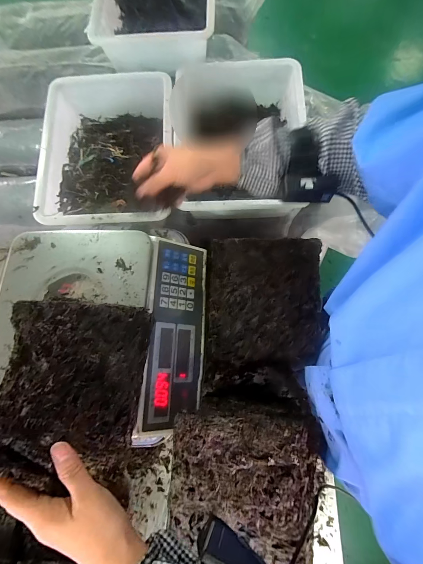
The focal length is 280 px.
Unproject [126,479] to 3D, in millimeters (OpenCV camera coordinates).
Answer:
(-185, 429, 606)

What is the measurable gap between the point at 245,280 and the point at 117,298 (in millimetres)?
209

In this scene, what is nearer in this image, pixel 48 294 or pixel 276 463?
pixel 276 463

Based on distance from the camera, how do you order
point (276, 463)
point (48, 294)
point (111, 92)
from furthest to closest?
point (111, 92), point (48, 294), point (276, 463)

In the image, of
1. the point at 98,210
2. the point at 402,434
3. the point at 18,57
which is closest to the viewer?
the point at 402,434

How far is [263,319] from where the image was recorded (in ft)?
1.490

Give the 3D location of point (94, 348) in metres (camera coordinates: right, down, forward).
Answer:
(-0.158, 0.090, 0.377)

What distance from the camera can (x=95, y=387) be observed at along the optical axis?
0.364 m

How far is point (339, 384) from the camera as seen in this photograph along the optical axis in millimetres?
265

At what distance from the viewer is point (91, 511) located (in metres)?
0.241

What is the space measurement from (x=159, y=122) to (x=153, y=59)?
0.130 m

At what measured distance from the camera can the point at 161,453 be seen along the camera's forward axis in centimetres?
62.0

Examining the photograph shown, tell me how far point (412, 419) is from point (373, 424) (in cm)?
4.1

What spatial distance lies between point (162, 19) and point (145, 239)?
0.593 metres

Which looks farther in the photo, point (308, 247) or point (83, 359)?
point (308, 247)

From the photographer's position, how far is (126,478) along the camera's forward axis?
607 mm

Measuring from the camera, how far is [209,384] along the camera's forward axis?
64.7 centimetres

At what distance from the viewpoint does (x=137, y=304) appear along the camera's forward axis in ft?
1.453

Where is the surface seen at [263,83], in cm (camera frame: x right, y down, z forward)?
(12.2, -46.3, 65.2)

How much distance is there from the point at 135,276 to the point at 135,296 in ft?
0.111

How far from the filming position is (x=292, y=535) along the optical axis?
0.347 metres

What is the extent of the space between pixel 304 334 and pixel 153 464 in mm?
453
